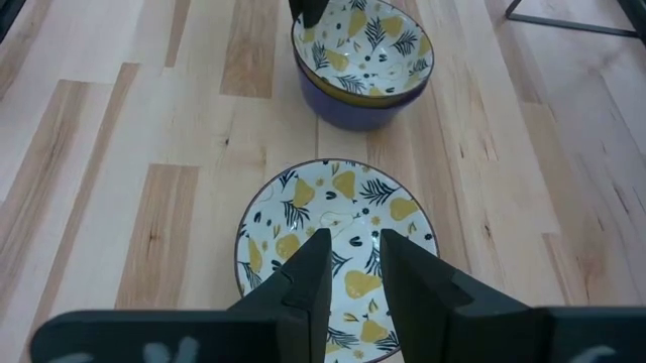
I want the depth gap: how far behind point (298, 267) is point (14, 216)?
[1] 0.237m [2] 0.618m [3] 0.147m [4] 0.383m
[3]
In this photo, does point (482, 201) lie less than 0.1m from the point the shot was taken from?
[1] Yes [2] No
[2]
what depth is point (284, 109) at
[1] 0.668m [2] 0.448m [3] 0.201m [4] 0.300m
[4]
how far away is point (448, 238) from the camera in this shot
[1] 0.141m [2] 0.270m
[2]
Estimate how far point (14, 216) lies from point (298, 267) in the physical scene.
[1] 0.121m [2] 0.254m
[2]
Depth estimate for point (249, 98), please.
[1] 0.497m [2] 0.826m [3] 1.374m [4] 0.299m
[4]
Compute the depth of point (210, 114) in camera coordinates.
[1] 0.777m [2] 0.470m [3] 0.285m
[3]
